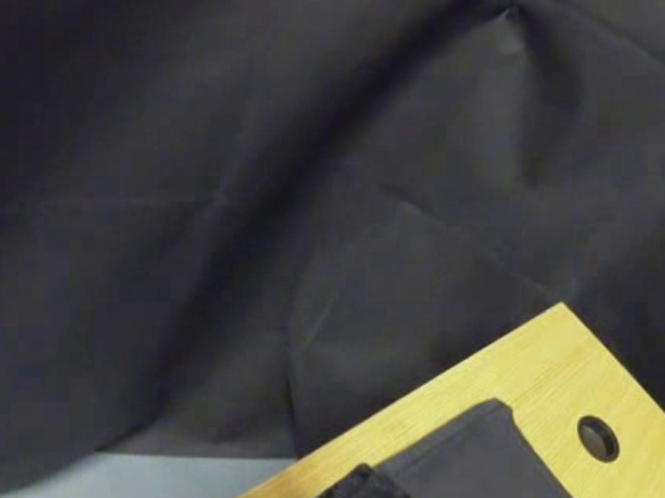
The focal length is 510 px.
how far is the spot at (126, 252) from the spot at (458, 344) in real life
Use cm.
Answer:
49.1 centimeters.
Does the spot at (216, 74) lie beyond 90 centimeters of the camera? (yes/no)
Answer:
No.
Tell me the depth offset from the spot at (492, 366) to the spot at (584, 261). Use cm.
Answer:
14.6 centimeters.
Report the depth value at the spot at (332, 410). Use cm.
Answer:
82.6 centimeters.
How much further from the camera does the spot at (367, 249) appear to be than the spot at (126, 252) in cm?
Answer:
14.6 centimeters.
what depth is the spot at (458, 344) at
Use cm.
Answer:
71.4 centimeters.
